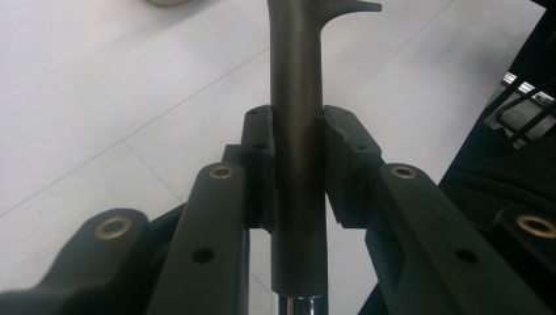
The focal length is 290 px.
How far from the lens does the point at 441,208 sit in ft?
0.216

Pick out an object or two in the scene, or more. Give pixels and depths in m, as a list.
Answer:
- handle [298,131]: 0.097 m

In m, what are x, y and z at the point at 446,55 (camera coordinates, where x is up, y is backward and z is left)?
(0.119, -0.329, -0.196)

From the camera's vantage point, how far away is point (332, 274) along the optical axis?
7.51 inches

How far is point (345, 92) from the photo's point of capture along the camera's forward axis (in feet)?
0.897

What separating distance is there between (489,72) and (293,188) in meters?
0.350

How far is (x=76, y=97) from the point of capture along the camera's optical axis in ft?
0.724

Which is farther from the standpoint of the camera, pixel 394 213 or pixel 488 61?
pixel 488 61

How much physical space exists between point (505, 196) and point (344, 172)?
21.4cm

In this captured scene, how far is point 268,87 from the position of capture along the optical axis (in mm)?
259

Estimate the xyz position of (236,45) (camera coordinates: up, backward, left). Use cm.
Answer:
(11.0, -27.8, 4.1)

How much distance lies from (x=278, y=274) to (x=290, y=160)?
0.039 metres

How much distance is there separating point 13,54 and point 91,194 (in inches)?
5.76

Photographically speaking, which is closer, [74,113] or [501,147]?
[74,113]

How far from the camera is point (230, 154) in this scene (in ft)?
0.309

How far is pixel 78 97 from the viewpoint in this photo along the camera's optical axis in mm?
221

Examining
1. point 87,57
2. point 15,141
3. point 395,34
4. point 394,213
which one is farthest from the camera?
point 395,34

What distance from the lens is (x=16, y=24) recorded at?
244 millimetres
